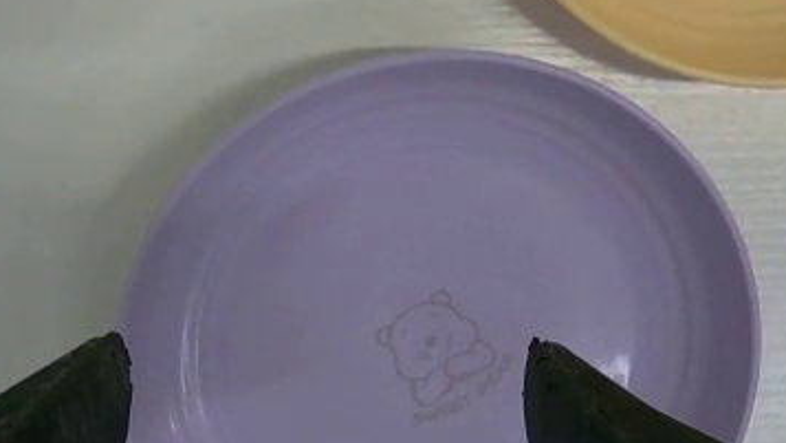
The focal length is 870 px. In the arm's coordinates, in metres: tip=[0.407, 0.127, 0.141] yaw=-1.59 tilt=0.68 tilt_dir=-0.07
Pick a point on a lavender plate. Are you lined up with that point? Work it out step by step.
Lavender plate: at (344, 285)
Spot straight below the gripper: (331, 236)
Offset right in the picture ~ 0.003 m
Offset up in the picture ~ -0.016 m
Picture right, in the arm's axes = (cos(yaw), sin(yaw)) = (cos(-1.59), sin(-1.59)) = (-0.019, -1.000)
Picture up, in the arm's axes = (-sin(yaw), cos(yaw)) = (1.000, -0.019)
Move = offset right * picture right + offset up * picture up = 0.003 * (-0.019, -1.000) + (-0.016) * (1.000, -0.019) = (-0.016, -0.003) m
New position = tip + move = (0.407, 0.127) + (-0.016, -0.003) = (0.391, 0.124) m
Length of the move = sqrt((-0.016)**2 + (-0.003)**2) = 0.016 m
Lined up (within 0.02 m)? 0.016 < 0.02, so yes
